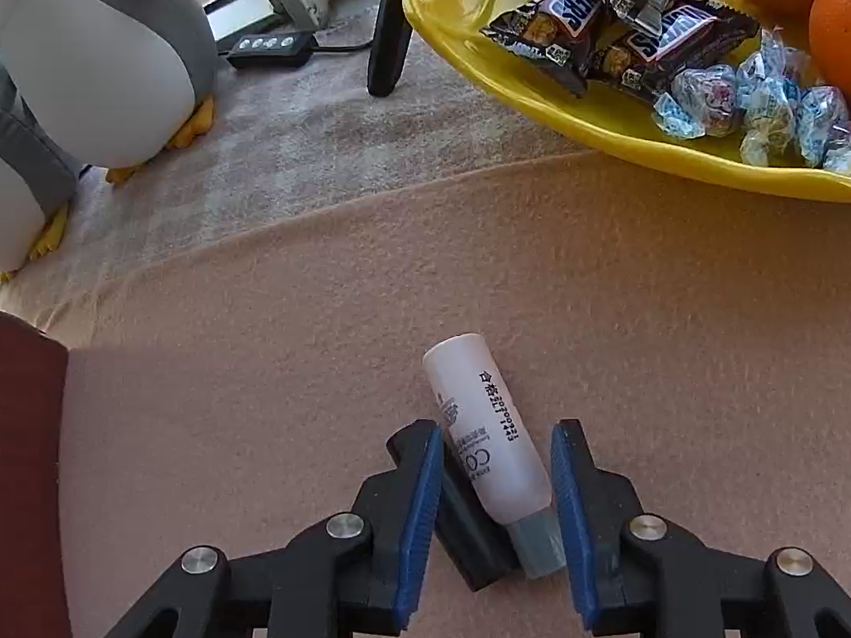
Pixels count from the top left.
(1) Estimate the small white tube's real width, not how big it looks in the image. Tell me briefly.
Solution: About 1.9 cm, judging by the image.
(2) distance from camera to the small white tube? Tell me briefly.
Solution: Close to 12.6 cm.
